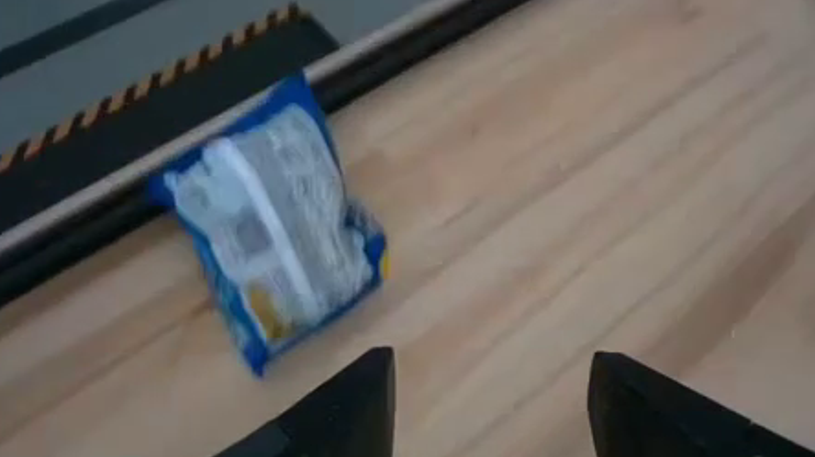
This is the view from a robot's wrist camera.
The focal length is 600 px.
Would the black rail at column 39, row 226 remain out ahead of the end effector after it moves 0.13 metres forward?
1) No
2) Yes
2)
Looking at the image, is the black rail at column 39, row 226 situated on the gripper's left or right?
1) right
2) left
2)
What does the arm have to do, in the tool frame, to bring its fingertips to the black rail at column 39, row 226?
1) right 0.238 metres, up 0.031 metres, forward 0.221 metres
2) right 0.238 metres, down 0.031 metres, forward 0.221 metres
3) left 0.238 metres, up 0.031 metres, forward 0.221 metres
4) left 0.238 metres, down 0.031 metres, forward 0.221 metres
4)
